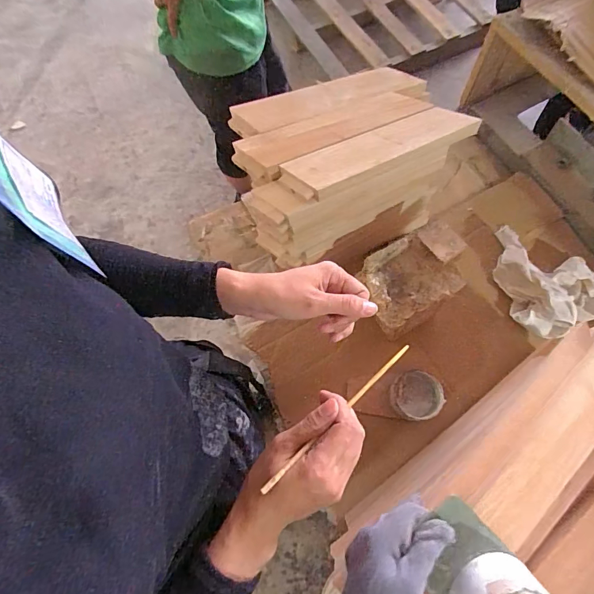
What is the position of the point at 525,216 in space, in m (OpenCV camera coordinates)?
(0.472, -0.167, 0.707)

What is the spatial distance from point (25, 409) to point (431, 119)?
54.6 centimetres

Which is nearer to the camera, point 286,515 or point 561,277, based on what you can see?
point 286,515

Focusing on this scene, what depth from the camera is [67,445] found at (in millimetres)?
217

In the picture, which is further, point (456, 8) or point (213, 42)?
point (456, 8)

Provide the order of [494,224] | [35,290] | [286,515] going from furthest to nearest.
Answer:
[494,224] → [286,515] → [35,290]

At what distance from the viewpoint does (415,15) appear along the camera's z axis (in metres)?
1.614

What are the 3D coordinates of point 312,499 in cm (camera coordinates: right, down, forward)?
(1.7, 16.8, 32.5)

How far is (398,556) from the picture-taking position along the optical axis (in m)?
0.313

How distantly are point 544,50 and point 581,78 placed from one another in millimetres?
81

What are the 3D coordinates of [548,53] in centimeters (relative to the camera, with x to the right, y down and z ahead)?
(43.4, -42.1, 57.6)

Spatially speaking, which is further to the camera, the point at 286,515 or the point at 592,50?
the point at 592,50

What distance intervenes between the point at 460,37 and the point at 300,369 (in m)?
1.623

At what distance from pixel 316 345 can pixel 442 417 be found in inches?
10.09

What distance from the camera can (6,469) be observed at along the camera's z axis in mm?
197

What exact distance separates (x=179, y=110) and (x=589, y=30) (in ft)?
5.688

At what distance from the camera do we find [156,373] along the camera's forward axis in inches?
11.60

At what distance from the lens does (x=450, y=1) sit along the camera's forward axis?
63.08 inches

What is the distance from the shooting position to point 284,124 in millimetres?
541

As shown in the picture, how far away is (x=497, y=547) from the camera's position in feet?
1.077

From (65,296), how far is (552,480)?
441 mm

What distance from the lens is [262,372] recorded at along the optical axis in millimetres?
715

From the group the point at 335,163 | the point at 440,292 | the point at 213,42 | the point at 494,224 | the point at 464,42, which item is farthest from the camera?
the point at 464,42
